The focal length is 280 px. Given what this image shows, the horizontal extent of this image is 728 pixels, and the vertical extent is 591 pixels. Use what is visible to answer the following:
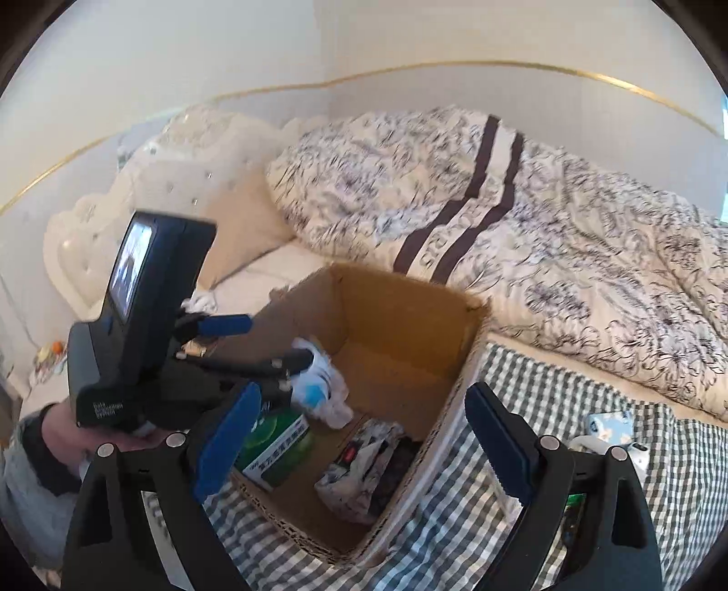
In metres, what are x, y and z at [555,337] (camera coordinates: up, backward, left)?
(-0.050, -0.364, -0.301)

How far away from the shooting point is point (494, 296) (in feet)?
1.416

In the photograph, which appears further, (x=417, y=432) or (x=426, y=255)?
(x=426, y=255)

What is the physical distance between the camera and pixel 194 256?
0.108 m

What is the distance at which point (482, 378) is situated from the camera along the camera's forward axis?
14.75 inches

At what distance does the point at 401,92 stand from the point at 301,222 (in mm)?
899

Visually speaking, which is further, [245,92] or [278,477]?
[245,92]

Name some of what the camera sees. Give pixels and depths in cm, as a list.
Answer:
- checked cloth (569, 387): 32.0 cm

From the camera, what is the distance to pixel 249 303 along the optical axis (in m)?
0.589

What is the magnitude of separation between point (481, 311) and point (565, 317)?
8.25 inches

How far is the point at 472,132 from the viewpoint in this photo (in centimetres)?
61.7

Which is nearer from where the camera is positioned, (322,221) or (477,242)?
(477,242)

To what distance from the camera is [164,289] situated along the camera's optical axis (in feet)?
0.329

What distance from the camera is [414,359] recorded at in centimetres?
39.3

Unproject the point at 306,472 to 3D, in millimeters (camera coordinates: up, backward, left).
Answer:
(-199, -287, 68)

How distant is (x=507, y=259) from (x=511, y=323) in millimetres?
141

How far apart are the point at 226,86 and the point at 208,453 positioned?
151.0 cm

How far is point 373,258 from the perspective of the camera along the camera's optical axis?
1.908 ft
